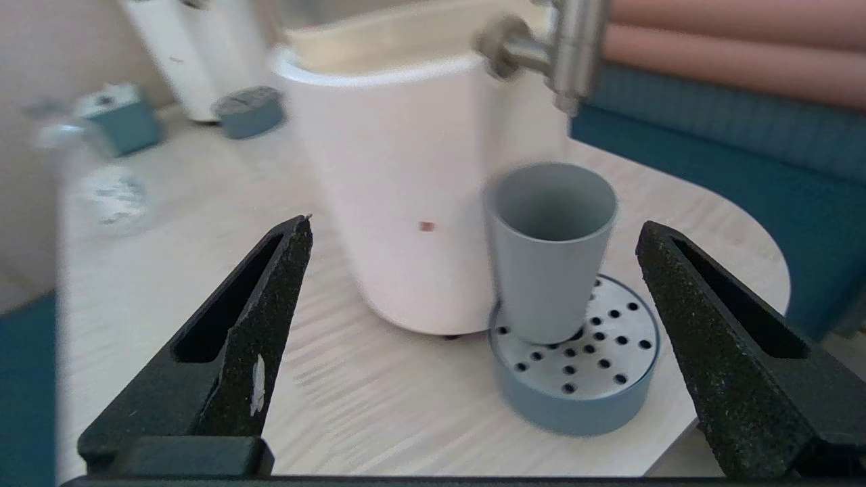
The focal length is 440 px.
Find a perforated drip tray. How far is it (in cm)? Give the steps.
Pixel: (576, 381)
Edges: (499, 384), (658, 337)
Size in pixels = √((658 − 499)² + (384 − 337)²) = 166 px
Actual size ≈ 11.8 cm
Distance = focal length × actual size ÷ size in pixels = 440 × 11.8 ÷ 166 = 31.3 cm
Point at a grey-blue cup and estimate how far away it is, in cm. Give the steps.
Pixel: (551, 200)
Edges: (548, 162), (564, 340)
Size in pixels = √((564 − 548)² + (340 − 162)²) = 179 px
Actual size ≈ 12.7 cm
Distance = focal length × actual size ÷ size in pixels = 440 × 12.7 ÷ 179 = 31.2 cm
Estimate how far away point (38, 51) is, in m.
0.88
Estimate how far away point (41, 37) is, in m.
0.88
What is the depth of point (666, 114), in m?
1.19
